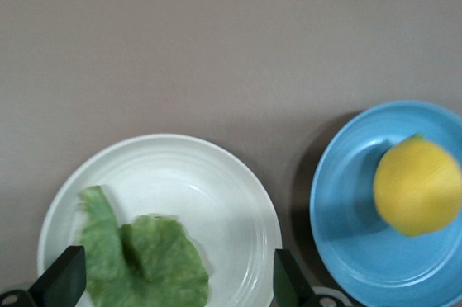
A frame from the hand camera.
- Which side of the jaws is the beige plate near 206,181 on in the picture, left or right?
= right
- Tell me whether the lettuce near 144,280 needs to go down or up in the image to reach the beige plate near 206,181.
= up
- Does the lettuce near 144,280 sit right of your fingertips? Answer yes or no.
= no
